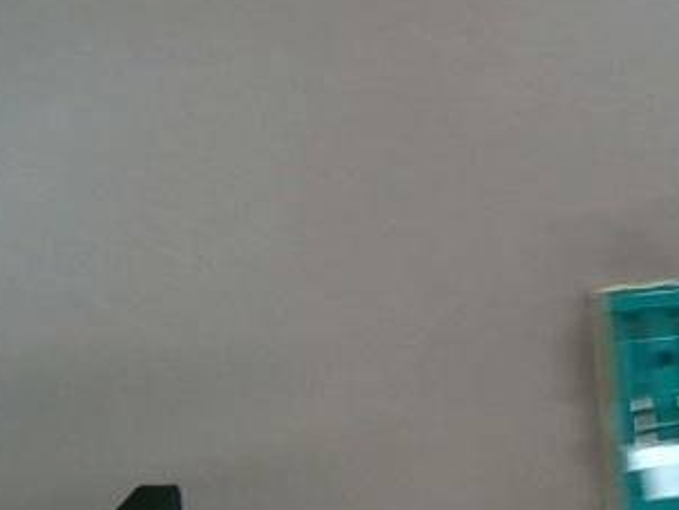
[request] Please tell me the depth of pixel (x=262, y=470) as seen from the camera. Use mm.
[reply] 464 mm
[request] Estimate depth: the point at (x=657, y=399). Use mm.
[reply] 387 mm
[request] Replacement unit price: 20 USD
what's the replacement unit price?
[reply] 20 USD
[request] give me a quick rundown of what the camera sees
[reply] Mostly a plain, empty grey surface, slightly blurry. A teal rectangular object with a tan edge and some white and grey parts is cut off at the lower right. A small black shape pokes in at the bottom left.
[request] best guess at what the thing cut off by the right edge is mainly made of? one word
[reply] Plastic
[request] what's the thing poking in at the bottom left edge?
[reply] A black tip, probably a gripper finger
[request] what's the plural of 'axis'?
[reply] Axes
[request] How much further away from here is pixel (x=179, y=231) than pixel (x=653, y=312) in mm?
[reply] 68 mm
